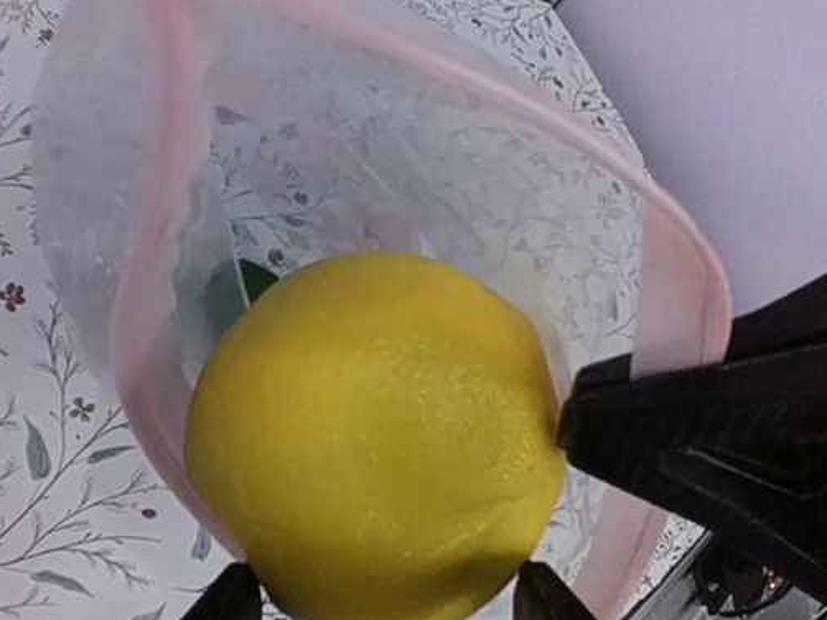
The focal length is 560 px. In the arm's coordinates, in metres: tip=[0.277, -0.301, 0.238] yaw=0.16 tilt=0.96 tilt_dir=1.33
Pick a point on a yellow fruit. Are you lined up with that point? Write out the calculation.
Yellow fruit: pixel (371, 447)
Where the gripper would land, going straight down: (388, 588)
Gap right in the image: about -0.011 m
Gap up in the image: about 0.024 m
Image right, in the arm's axes = (cos(yaw), sin(yaw)) = (cos(0.16), sin(0.16)) = (0.987, 0.159)
Image up, in the arm's axes = (-sin(yaw), cos(yaw)) = (-0.159, 0.987)
Move = gap right * image right + gap up * image up = -0.011 * (0.987, 0.159) + 0.024 * (-0.159, 0.987) = (-0.015, 0.022) m
Goal = tip + move = (0.277, -0.301) + (-0.015, 0.022) = (0.262, -0.279) m
Distance to move = sqrt((-0.015)^2 + 0.022^2) = 0.027 m
Lined up (within 0.02 m)? 0.027 >= 0.02, so no
